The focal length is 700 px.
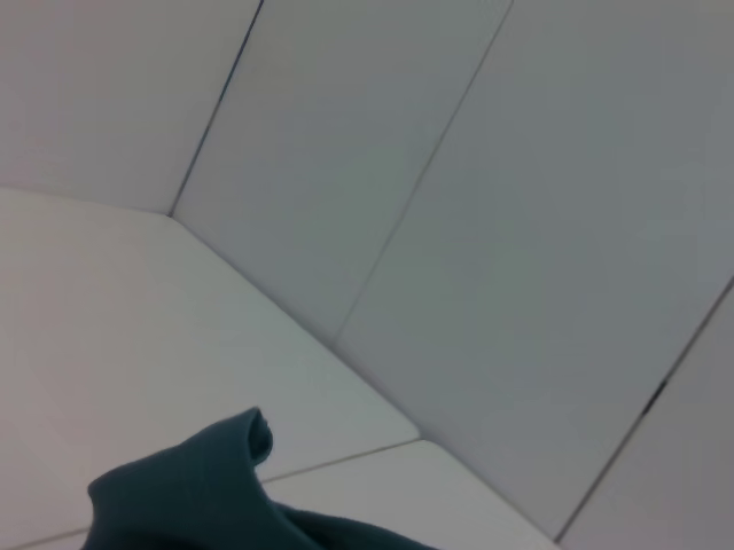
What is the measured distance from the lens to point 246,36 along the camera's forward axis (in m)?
1.10

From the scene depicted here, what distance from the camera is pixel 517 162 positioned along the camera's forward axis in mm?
864

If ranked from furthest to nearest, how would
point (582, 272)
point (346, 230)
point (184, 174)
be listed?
point (184, 174)
point (346, 230)
point (582, 272)

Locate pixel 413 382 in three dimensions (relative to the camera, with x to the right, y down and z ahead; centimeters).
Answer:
(7.1, 13.6, 92.5)

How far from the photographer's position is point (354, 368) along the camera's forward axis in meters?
0.98

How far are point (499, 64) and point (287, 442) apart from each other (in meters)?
0.53

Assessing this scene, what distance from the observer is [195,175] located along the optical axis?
1156 mm

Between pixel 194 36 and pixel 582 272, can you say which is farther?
pixel 194 36

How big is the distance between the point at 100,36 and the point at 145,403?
541mm

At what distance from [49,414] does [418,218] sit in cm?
52.8

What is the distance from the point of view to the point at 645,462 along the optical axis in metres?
0.76

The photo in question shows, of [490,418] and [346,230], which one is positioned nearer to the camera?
[490,418]

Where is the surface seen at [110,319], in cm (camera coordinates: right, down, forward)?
(-27.0, 4.3, 76.3)

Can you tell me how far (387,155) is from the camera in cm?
96.7

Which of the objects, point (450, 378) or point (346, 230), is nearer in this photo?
point (450, 378)

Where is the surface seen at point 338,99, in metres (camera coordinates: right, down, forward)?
(-0.030, -0.262, 1.014)

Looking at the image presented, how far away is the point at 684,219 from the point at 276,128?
593mm

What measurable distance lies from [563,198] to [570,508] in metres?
0.36

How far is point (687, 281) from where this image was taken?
75.3 centimetres

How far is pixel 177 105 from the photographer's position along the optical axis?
1078 mm

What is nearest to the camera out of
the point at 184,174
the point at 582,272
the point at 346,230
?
the point at 582,272

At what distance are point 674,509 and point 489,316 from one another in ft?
0.95

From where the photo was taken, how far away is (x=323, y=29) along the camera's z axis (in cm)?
103.1
